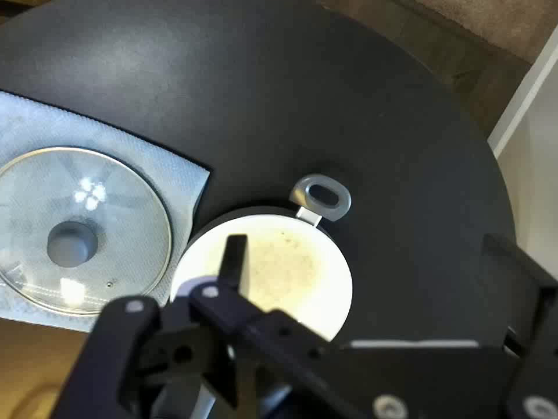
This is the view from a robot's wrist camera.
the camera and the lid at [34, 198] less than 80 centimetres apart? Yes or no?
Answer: Yes
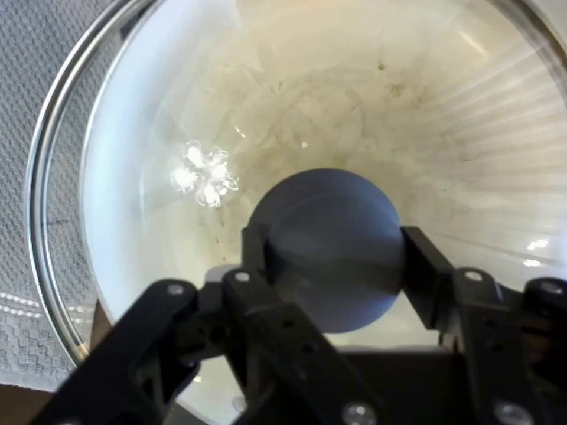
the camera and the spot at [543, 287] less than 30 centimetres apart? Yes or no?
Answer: Yes
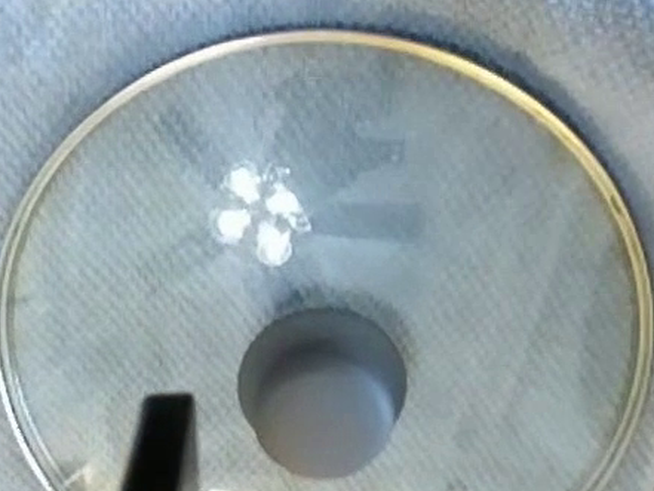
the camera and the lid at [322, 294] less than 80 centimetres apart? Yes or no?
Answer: Yes
